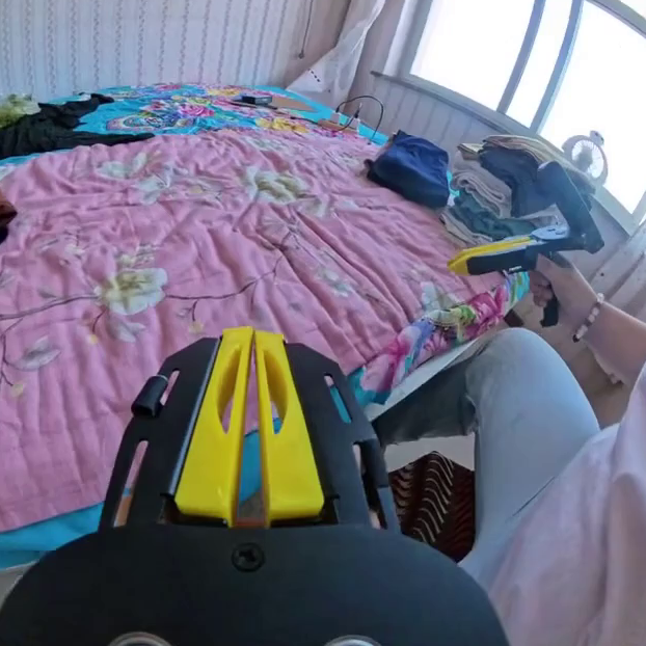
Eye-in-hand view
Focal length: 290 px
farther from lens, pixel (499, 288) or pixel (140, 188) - Pixel (499, 288)
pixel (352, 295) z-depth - 453 mm
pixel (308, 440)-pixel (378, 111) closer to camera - Pixel (308, 440)
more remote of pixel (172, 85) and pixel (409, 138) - Pixel (172, 85)
